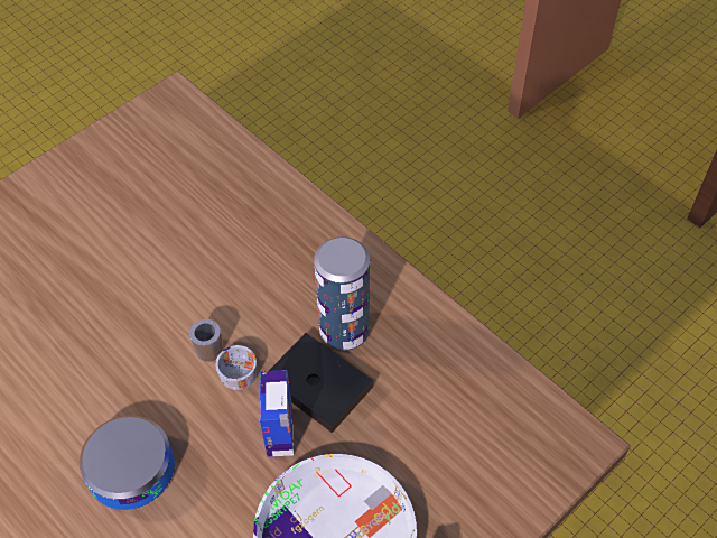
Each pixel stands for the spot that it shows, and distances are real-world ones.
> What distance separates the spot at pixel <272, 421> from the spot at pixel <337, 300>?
About 132 mm
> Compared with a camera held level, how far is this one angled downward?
About 55 deg
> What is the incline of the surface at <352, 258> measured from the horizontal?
About 0 deg
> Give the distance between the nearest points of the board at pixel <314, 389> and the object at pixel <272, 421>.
About 4 mm
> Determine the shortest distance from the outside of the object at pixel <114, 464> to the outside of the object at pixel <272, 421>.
About 89 mm
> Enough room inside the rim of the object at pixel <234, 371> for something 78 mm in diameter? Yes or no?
No
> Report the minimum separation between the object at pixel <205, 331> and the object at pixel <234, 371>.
About 7 mm
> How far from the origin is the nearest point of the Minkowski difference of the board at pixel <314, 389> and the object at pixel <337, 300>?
About 7 mm
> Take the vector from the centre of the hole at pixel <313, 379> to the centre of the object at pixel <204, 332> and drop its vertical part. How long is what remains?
About 119 mm
